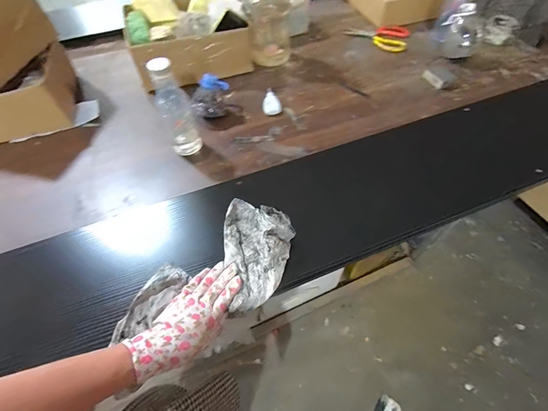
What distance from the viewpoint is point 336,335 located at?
122.0cm

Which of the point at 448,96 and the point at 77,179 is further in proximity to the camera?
the point at 448,96

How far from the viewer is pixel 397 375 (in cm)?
112.9

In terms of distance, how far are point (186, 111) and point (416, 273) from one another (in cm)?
121.1

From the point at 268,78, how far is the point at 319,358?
1064mm

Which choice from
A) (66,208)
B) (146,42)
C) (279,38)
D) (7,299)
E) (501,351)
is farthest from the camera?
(501,351)

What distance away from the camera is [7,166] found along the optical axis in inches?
28.00

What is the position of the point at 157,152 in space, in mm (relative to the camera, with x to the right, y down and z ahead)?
(-268, -123, 681)

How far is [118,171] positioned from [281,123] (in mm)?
399

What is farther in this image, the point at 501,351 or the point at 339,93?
the point at 501,351

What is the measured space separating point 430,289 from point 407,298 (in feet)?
0.43

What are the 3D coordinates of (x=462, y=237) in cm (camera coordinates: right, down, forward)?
(90.8, 15.5, 142.4)

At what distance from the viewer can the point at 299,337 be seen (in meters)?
1.22

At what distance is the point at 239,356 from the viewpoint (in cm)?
118.0

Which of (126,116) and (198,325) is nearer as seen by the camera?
(198,325)

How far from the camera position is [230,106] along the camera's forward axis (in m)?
0.76

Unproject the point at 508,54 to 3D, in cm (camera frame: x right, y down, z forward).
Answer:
(67.8, -43.6, 85.4)

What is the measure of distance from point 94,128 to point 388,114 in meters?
0.75

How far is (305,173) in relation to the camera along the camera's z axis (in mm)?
650

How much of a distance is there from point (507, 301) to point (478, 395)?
16.51 inches

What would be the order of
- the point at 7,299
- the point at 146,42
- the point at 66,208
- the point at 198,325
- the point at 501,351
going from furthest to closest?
the point at 501,351
the point at 146,42
the point at 66,208
the point at 7,299
the point at 198,325

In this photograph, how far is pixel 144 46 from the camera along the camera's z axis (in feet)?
2.36

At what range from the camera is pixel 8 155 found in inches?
27.93
